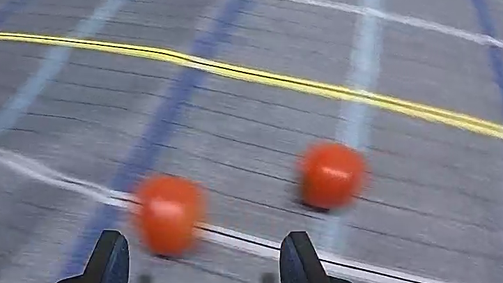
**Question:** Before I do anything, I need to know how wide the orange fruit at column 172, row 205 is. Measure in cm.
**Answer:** 2.8 cm.

